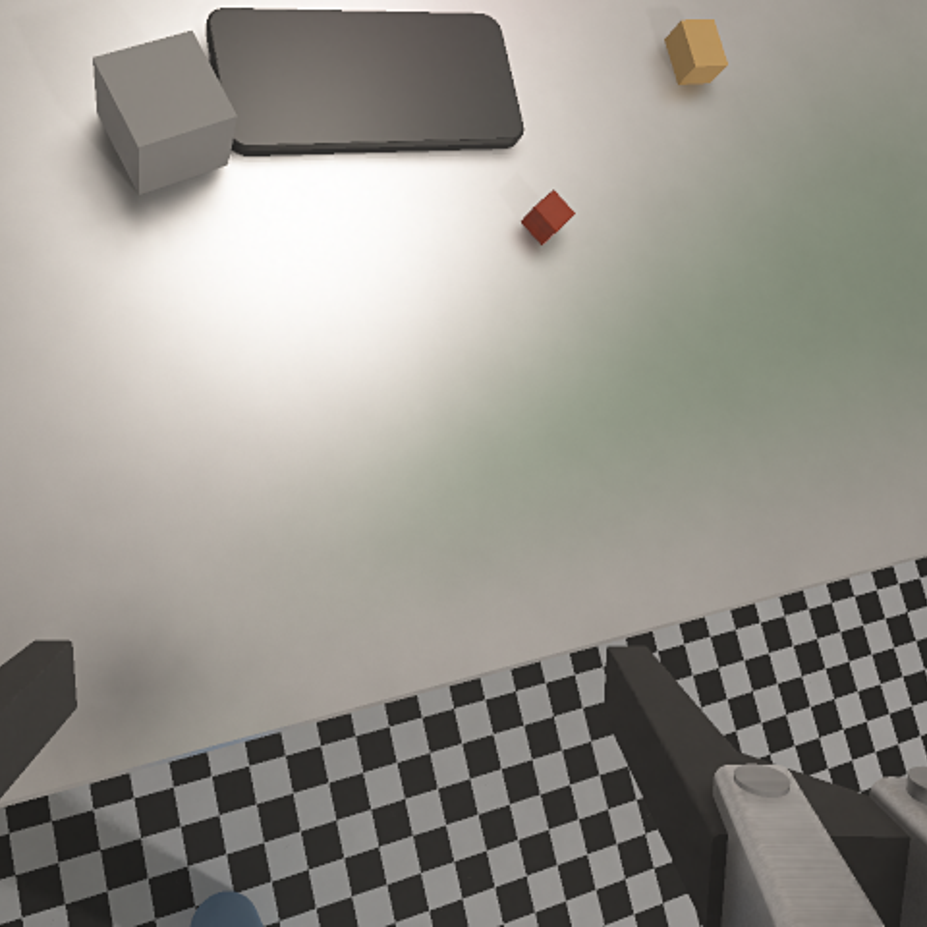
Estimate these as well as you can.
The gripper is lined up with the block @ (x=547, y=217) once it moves 7.6 cm to the right and 9.1 cm up.
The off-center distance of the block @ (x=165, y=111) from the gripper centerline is 9.5 cm to the left.
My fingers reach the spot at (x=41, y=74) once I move 16.0 cm to the left, 15.1 cm up and 30.5 cm forward.
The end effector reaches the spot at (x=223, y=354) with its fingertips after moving 7.6 cm to the left, 2.6 cm up and 28.2 cm forward.
